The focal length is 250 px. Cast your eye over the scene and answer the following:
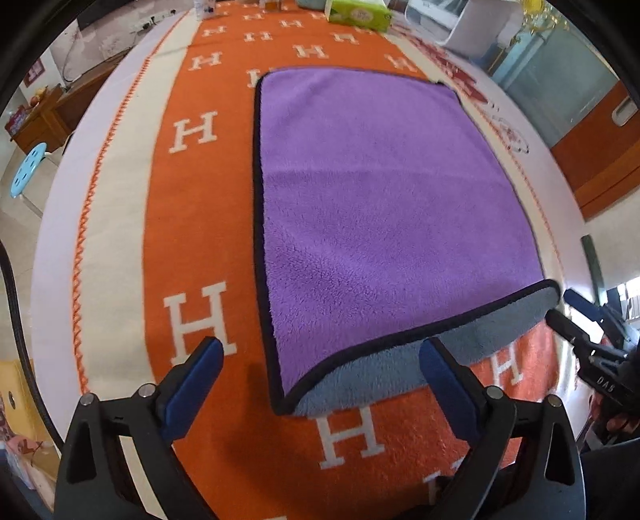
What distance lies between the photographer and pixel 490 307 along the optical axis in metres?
0.155

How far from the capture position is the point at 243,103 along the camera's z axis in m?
0.197

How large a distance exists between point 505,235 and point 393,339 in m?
0.173

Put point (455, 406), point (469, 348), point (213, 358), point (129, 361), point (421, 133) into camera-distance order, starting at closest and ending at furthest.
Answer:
point (455, 406) < point (213, 358) < point (129, 361) < point (469, 348) < point (421, 133)

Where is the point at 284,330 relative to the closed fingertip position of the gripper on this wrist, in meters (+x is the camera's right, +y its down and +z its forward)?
(-0.020, 0.000, 0.011)

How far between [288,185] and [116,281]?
148mm

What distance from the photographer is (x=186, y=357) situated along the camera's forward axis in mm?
130

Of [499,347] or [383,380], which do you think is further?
[499,347]

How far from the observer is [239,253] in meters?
0.154

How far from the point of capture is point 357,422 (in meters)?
0.134

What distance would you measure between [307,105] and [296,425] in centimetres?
26.3

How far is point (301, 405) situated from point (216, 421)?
5.9 centimetres

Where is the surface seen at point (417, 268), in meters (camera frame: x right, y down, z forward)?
(0.070, -0.002, 0.166)

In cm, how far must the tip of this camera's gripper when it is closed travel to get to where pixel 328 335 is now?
1.5

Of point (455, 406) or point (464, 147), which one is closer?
point (455, 406)

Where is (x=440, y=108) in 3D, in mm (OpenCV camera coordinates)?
(155, -208, 236)

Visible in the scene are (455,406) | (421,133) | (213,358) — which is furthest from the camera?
(421,133)

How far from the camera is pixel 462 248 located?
178 millimetres

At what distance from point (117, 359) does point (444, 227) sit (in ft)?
0.880

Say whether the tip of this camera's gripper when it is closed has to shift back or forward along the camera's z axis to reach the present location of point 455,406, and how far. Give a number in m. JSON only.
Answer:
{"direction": "back", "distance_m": 0.058}

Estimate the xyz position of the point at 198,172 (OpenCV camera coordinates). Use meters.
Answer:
(-0.095, -0.078, 0.167)

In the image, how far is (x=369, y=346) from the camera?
128mm

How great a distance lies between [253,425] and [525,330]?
0.772ft

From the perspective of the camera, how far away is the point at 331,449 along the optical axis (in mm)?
126

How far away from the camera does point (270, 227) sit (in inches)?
6.24

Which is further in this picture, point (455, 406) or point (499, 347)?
point (499, 347)

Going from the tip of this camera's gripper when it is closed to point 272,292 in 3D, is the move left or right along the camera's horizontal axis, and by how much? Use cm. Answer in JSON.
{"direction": "left", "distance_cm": 2.8}
